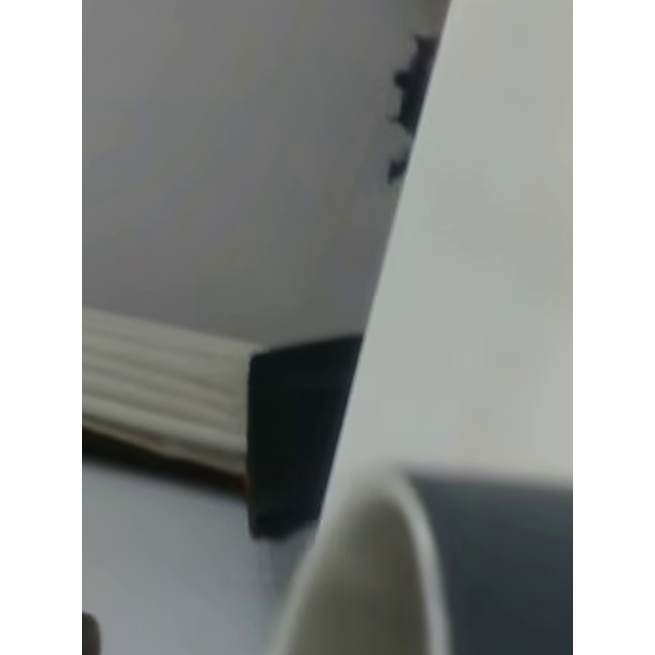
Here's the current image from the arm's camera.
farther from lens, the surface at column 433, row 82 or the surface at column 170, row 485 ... The surface at column 170, row 485
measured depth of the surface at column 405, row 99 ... 1.53m
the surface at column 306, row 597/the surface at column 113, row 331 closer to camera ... The surface at column 306, row 597
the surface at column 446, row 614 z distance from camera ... 0.08m
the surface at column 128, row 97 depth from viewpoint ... 1.50m
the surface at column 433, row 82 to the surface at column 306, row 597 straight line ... 0.55m
